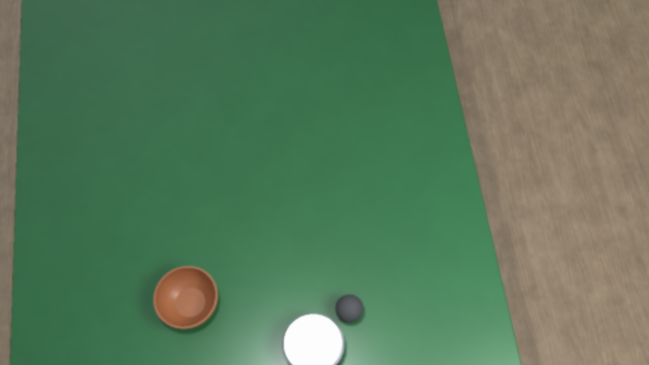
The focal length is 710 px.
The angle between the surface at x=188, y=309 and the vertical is 90 degrees.
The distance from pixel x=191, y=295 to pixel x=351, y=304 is 23.4 cm.
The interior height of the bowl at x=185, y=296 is 3.2 cm.
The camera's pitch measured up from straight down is 24 degrees.
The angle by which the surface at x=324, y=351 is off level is 0 degrees.
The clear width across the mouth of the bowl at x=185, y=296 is 8.4 cm.
